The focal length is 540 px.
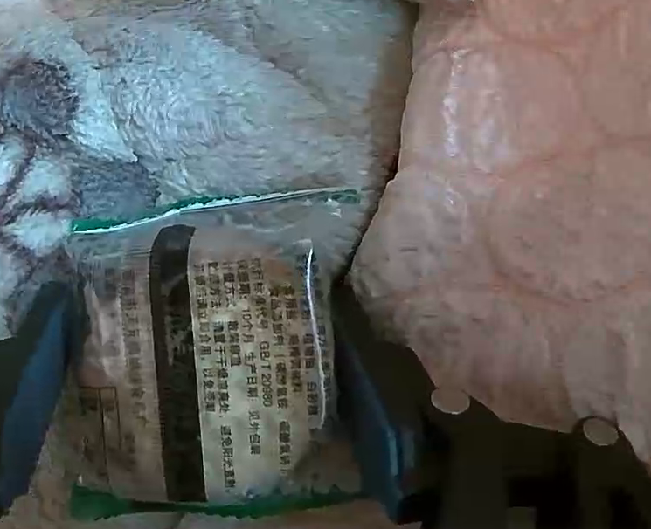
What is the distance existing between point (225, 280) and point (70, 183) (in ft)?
0.152

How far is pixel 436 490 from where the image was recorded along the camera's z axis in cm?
7.6

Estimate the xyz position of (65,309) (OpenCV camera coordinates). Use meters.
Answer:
(-0.053, 0.011, 0.101)

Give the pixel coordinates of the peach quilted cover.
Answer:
(638,124)

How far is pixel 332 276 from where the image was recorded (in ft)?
0.394

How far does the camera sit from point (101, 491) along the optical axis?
0.105 meters

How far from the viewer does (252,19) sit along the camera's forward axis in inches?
4.84

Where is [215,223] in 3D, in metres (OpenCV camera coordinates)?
(-0.023, -0.009, 0.113)

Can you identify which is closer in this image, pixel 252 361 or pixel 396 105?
pixel 252 361

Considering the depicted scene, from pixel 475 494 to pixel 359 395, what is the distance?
32 mm

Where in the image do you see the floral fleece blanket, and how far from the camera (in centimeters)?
(114, 54), 11.4 centimeters

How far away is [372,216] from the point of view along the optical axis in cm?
12.5

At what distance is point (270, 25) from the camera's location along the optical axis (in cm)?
12.3

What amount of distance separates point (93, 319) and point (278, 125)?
0.060 metres

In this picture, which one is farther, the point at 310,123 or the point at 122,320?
the point at 310,123

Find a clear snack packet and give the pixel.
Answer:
(210,351)

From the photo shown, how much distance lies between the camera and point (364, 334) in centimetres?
10.7

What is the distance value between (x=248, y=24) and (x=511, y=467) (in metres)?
0.113

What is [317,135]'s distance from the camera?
0.405ft
